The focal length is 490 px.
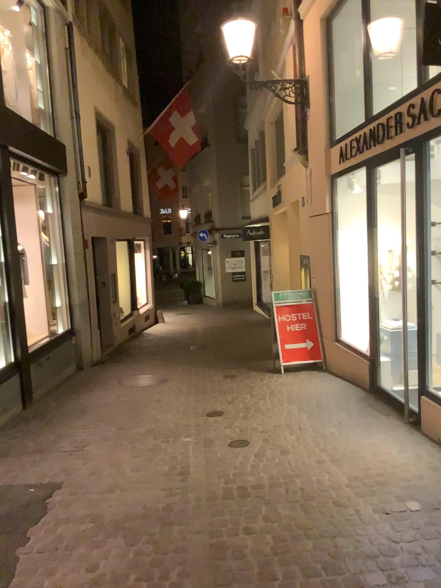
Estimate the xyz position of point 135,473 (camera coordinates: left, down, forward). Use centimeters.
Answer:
(64, 141, 371)

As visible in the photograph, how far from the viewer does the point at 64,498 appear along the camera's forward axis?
3326 millimetres

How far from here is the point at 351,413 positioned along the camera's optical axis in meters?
4.70

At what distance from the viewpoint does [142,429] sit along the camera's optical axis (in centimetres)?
474

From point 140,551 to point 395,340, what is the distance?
2873mm

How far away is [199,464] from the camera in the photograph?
3844mm

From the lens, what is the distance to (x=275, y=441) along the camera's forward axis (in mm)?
4234

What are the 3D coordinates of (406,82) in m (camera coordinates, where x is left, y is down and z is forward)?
(-1.63, -1.78, 4.25)

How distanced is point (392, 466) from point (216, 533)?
147 cm

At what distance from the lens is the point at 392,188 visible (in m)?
4.35

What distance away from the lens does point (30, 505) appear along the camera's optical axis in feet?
10.6

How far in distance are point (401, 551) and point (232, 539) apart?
0.91 m

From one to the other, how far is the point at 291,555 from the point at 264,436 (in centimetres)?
179

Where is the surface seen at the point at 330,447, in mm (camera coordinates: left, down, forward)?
(-907, 1307, 3979)

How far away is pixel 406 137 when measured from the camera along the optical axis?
4.22 m

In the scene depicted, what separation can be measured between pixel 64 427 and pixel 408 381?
10.9ft

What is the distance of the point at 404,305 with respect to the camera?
14.0 ft
